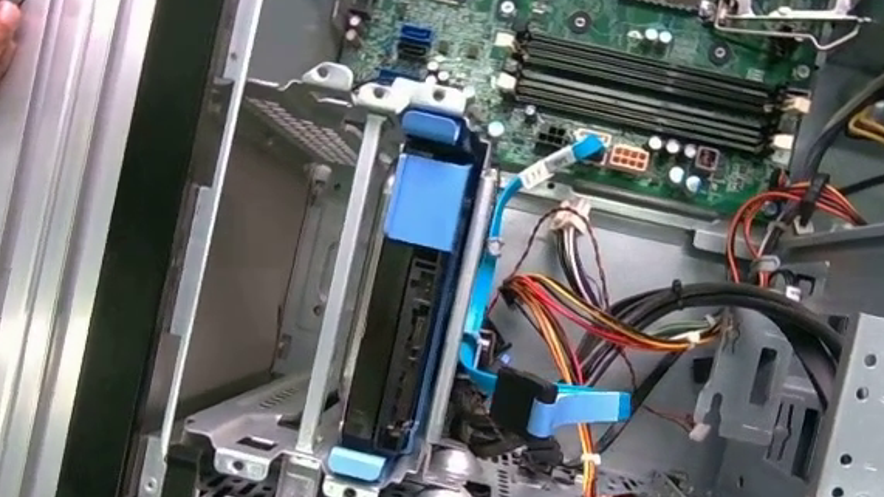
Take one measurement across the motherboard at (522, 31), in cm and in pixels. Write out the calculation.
True span ≈ 24.2 cm
Edges: (353, 1), (808, 84)
Span in the image = √((808 − 353)² + (84 − 1)²) = 463 px
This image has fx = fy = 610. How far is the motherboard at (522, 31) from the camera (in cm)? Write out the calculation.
Distance from the camera = focal length × true span / span in the image = 610 × 24.2 / 463 = 31.9 cm
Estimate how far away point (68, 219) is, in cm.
35.2
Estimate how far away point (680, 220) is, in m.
0.332
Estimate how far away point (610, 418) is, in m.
0.159
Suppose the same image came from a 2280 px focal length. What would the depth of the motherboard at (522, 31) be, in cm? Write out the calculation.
Distance from the camera = focal length × true span / span in the image = 2280 × 24.2 / 463 = 119.2 cm
